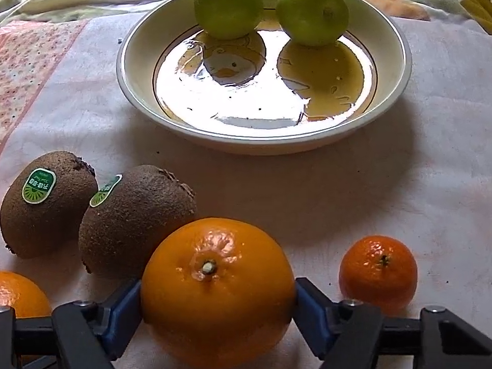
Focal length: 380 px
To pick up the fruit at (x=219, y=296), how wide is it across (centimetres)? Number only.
5.1

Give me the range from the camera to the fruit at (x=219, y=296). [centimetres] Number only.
11.3

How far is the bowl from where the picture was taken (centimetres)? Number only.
24.8

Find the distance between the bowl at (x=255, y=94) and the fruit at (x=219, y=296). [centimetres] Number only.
16.9

